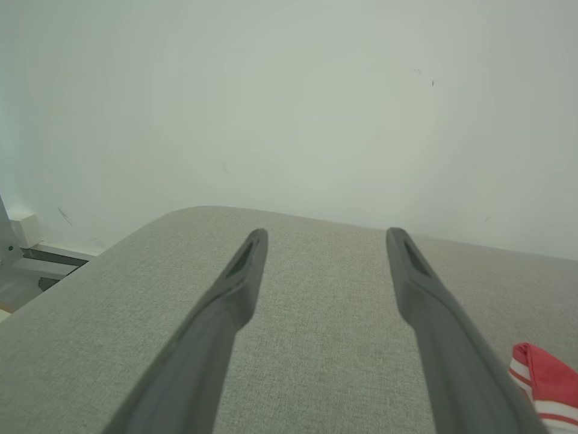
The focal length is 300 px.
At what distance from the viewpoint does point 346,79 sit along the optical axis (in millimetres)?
552

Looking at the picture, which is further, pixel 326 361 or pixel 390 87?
pixel 390 87

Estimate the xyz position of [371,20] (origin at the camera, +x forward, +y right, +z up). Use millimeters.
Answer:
(508, 145, 348)

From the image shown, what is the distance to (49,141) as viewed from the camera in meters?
0.76

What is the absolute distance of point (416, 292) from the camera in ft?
0.25

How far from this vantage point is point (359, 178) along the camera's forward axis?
614mm

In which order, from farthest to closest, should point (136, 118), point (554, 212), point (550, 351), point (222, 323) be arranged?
1. point (136, 118)
2. point (554, 212)
3. point (550, 351)
4. point (222, 323)

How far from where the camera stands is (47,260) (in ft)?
2.82

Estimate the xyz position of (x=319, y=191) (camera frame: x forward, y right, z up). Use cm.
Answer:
(64.5, 6.9, 5.7)

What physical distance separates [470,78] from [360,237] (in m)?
0.36

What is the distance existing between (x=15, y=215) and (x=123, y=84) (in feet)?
1.71

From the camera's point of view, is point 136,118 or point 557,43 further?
point 136,118

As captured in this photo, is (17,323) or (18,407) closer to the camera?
(18,407)

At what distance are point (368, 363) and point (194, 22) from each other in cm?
65.5

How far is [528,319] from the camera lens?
0.28 meters

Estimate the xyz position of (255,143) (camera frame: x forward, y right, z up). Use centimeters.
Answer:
(63.8, -6.9, 15.5)

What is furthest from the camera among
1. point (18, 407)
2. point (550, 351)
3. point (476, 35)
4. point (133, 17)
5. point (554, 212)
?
point (133, 17)

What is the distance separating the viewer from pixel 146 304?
0.996ft

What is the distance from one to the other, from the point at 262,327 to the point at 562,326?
0.32 meters

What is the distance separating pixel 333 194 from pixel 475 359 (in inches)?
23.32

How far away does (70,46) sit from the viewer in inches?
26.11

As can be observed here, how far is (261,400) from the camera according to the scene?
21.2 centimetres

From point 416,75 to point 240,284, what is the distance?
574mm
